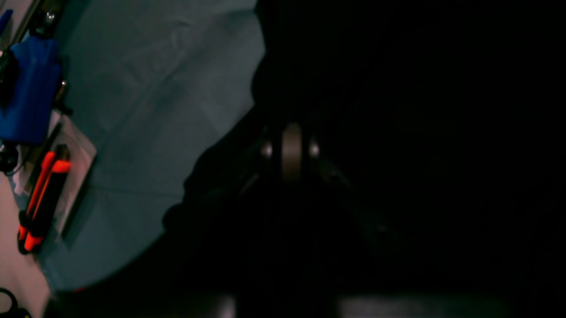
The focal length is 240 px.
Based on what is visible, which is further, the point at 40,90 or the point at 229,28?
the point at 40,90

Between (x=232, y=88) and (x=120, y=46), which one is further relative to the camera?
(x=120, y=46)

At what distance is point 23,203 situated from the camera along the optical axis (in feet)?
1.00

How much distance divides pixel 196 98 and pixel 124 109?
9.1cm

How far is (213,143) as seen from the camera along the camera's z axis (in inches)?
8.07

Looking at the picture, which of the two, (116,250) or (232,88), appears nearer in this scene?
(232,88)

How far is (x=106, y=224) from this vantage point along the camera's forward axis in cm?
25.2

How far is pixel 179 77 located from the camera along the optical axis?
217 millimetres

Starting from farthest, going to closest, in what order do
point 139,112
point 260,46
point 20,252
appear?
point 20,252, point 139,112, point 260,46

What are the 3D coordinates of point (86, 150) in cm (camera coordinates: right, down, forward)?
(-22.1, -1.2, 26.2)

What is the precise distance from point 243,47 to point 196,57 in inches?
1.87

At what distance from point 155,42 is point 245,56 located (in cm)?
10.1

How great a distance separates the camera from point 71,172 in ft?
0.89

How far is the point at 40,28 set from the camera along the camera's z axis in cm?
28.7

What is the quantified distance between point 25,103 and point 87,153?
82mm

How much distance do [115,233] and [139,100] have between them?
139 mm

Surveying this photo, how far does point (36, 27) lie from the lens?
289 millimetres

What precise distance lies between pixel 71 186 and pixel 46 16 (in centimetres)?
21.2

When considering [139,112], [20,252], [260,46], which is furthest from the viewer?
[20,252]

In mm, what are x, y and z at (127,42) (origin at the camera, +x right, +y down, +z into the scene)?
(-162, -120, 240)

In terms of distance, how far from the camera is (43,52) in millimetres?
261

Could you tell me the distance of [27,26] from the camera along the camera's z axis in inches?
11.62

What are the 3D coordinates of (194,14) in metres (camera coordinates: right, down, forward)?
(-0.082, -0.130, 0.211)
